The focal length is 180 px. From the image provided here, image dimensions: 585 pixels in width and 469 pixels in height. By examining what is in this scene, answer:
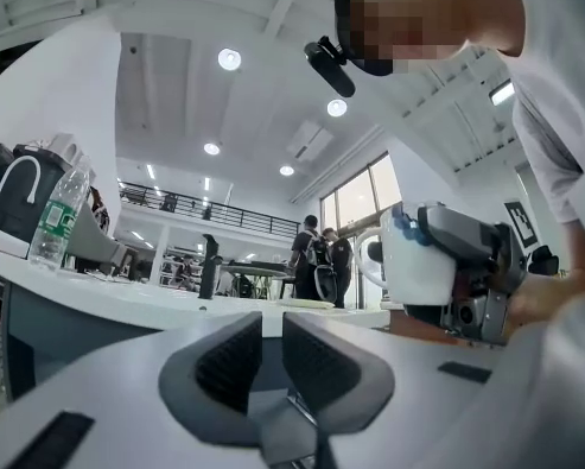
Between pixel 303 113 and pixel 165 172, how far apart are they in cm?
462.5

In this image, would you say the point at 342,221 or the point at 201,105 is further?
the point at 342,221

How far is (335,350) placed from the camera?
0.065 metres

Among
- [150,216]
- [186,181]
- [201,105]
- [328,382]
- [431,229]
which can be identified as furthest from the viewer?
[186,181]

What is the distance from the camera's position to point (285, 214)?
681.0 centimetres

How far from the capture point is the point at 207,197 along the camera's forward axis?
226.58 inches

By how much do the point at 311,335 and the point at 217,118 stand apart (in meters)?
5.178

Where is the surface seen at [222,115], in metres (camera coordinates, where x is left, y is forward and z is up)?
(1.715, 3.790, 3.026)

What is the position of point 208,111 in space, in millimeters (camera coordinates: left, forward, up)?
(2036, 3597, 3098)

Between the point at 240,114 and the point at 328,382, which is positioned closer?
the point at 328,382

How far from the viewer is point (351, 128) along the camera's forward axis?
417.6 cm

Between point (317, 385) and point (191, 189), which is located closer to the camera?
point (317, 385)

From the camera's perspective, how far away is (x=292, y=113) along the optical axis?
3.858 m

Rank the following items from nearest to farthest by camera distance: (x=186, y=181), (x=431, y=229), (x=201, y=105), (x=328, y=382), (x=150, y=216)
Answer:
(x=328, y=382), (x=431, y=229), (x=201, y=105), (x=150, y=216), (x=186, y=181)

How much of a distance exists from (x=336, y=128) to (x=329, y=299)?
4.191 metres

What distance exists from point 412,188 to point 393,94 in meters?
2.379

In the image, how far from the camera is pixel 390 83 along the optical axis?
148.3 centimetres

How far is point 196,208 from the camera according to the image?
17.428ft

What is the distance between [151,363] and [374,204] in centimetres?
541.6

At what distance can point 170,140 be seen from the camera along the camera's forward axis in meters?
4.121

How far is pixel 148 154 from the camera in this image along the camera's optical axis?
4.336 meters

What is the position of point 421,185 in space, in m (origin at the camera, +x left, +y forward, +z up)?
(-2.681, 3.257, 0.972)

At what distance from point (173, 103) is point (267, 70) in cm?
246.9
